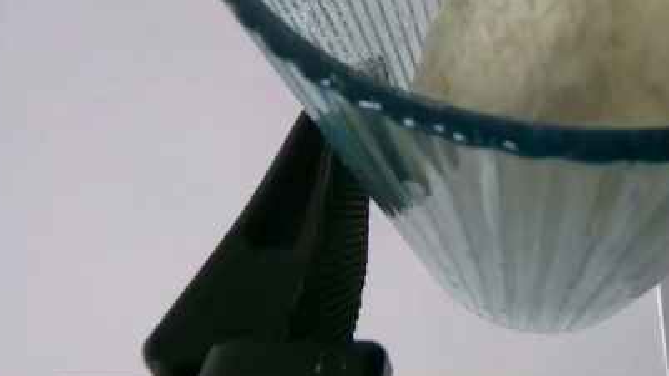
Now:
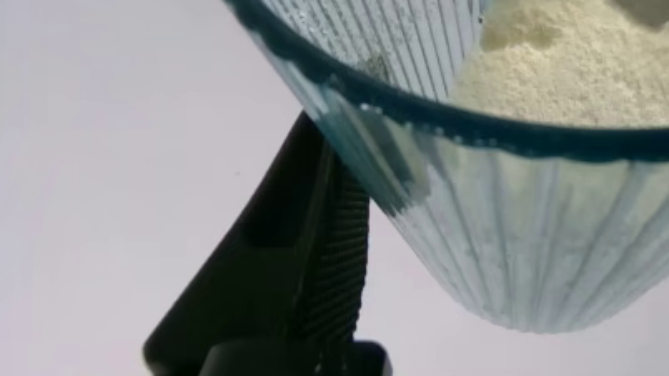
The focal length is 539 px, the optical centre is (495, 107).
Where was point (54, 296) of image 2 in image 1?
out of view
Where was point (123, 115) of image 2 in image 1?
out of view
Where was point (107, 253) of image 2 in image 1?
out of view
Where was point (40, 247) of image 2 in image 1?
out of view
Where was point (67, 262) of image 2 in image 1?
out of view
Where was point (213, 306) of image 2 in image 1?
on the gripper
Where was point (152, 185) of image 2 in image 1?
out of view
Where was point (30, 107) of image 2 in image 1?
out of view
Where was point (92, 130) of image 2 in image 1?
out of view
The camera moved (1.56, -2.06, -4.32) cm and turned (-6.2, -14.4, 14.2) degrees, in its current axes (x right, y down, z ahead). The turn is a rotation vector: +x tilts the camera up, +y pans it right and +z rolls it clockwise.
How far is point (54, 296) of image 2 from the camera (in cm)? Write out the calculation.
Match in image 1: out of view, so can't triangulate
Depth ≈ 43.2 cm
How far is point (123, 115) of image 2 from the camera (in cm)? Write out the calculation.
Match in image 1: out of view, so can't triangulate
Depth ≈ 41.2 cm
